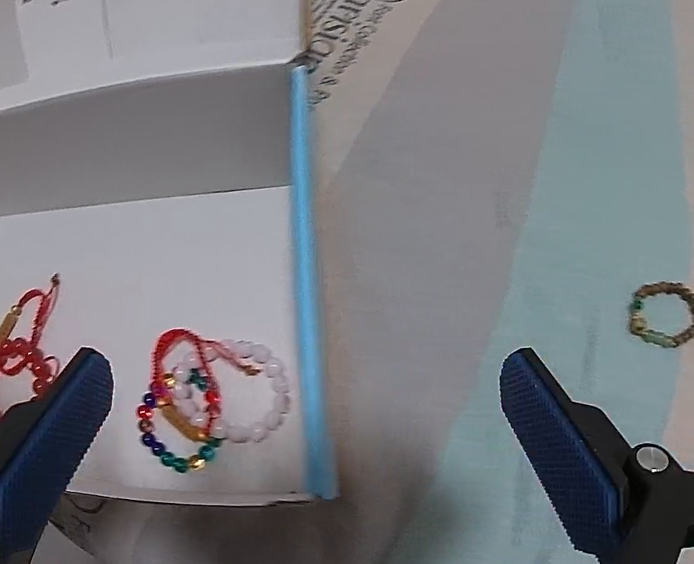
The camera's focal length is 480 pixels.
distance point (172, 215) and the striped bedsheet seen at (572, 149)
Answer in inches. Just the number. Answer: 13.2
How far away does the striped bedsheet seen at (572, 149) sit from the point where this was shot? Answer in inches. Just the number. Answer: 14.5
Which is farther out, point (490, 345) or point (460, 44)? Answer: point (460, 44)
Point (450, 482) is how far from point (164, 463)? Answer in inches. Just the number. Answer: 6.9
